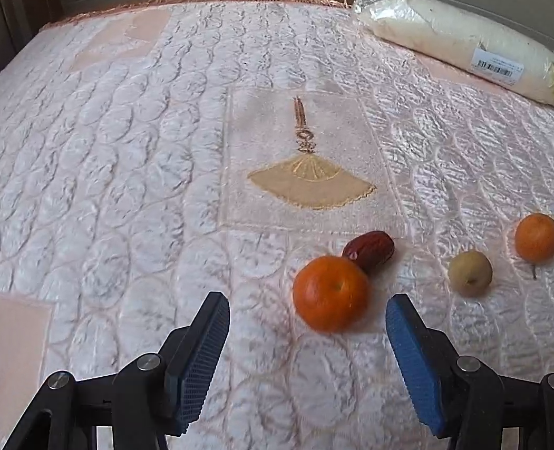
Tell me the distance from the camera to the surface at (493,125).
Around 23.9 centimetres
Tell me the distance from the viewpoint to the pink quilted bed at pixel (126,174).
Around 19.2 centimetres
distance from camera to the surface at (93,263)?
Around 15.8 centimetres
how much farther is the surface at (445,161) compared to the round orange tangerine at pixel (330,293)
Around 8.0 centimetres
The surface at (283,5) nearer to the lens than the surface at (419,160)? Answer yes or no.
No
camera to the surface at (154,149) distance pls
Around 20.5 centimetres
